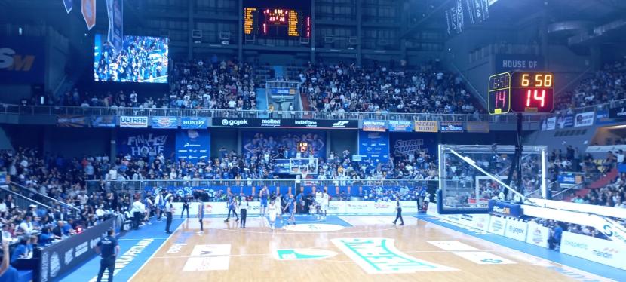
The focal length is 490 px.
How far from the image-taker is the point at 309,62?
45.5 meters

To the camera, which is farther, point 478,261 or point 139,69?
point 139,69

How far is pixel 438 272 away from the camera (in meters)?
14.2

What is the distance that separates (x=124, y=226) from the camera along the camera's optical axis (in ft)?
71.4

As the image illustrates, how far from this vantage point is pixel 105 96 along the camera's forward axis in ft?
120

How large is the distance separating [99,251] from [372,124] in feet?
88.7

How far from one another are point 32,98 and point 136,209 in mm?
15402

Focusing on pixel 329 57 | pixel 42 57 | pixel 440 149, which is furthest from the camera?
pixel 329 57

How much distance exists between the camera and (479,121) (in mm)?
37719

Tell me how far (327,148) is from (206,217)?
13.4 m

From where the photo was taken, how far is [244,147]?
38375 mm

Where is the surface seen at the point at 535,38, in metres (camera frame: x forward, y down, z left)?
(41.06, -8.62, -18.61)

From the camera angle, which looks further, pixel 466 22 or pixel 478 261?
pixel 466 22

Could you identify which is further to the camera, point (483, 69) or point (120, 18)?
point (483, 69)

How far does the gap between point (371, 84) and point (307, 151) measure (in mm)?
9098

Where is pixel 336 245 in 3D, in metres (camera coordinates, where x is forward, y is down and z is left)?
(18.80, 4.01, -0.88)

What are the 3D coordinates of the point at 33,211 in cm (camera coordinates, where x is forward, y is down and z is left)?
(1948, 280, 1111)

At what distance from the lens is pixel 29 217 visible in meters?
17.8

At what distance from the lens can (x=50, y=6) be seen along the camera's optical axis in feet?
113

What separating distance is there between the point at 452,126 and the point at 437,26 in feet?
51.8

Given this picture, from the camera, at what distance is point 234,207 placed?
25.4 m

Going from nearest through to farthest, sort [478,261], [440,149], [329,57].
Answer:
[478,261]
[440,149]
[329,57]

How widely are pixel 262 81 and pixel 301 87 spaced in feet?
11.4
